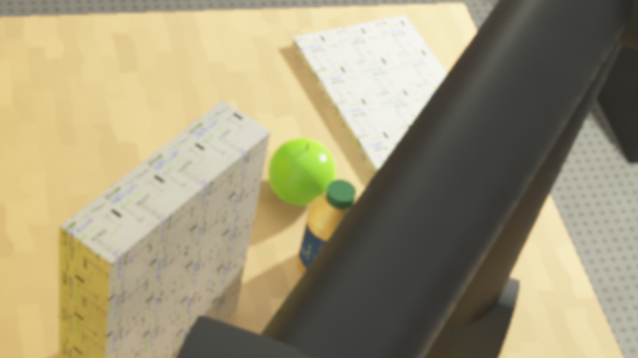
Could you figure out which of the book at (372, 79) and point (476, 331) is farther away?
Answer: book at (372, 79)
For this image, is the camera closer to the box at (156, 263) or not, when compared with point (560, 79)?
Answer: No
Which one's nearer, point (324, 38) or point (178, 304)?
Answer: point (178, 304)
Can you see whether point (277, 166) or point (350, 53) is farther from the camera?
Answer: point (350, 53)
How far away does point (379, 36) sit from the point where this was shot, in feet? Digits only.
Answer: 5.2
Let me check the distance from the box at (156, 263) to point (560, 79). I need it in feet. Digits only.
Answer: 1.4
